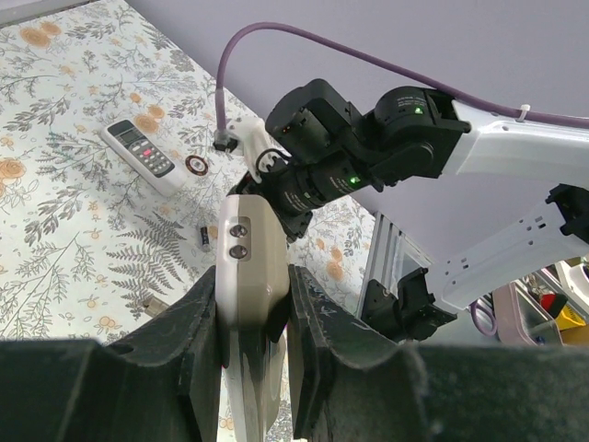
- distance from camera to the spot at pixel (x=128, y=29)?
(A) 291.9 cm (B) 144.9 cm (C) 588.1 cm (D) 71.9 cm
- D
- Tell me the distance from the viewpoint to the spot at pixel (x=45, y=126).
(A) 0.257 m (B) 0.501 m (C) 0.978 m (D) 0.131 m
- B
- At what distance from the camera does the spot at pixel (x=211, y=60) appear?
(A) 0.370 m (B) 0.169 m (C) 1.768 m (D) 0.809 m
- D
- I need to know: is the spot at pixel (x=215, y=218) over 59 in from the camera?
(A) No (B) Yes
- A
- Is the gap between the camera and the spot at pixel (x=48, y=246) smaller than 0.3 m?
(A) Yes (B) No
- B
